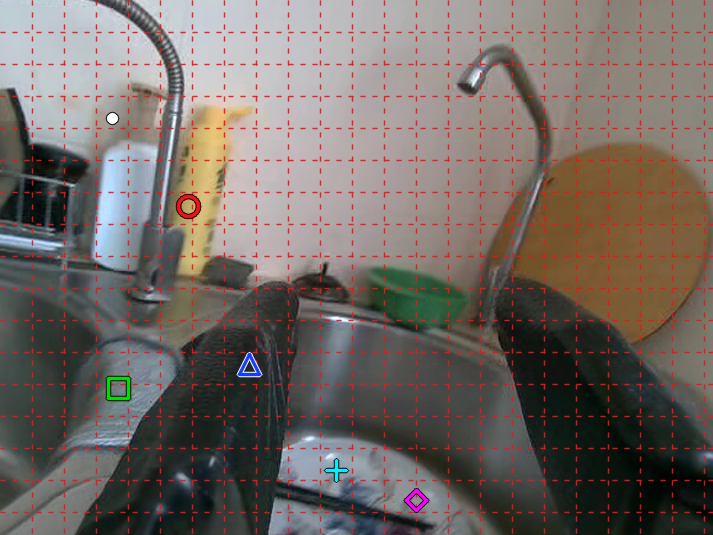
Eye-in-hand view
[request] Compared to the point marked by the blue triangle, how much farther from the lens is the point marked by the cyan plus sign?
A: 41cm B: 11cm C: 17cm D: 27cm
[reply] A
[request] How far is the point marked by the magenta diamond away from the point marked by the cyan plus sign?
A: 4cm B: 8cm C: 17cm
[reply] B
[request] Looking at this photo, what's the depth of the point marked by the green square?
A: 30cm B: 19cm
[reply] A
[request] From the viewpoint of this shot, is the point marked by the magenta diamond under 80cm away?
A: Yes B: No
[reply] A
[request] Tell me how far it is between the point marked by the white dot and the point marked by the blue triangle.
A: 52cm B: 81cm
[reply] A
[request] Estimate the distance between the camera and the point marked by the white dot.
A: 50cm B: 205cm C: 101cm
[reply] A
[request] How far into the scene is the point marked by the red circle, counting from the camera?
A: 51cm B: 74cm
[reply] A
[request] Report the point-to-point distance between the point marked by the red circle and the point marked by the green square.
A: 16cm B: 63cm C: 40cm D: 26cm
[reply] D
